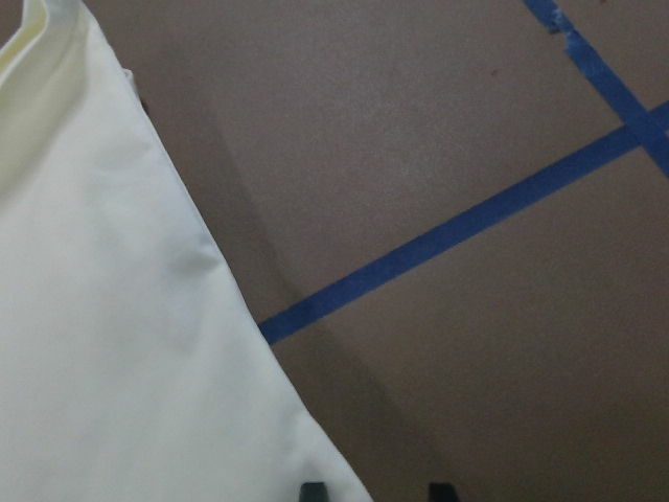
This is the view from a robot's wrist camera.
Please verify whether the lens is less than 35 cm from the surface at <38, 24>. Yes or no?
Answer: Yes.
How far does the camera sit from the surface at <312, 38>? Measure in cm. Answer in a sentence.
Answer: Seen from the camera, the surface at <312, 38> lies at a depth of 22.5 cm.
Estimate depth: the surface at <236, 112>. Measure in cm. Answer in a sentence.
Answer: Along the camera's viewing axis, the surface at <236, 112> is 22.1 cm out.
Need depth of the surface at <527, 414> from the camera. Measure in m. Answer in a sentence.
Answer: The distance from the camera to the surface at <527, 414> is 0.166 m.
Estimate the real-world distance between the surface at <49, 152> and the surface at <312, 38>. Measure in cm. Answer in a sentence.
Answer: The segment joining the surface at <49, 152> and the surface at <312, 38> has a length of 12.8 cm.
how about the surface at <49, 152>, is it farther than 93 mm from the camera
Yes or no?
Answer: Yes.
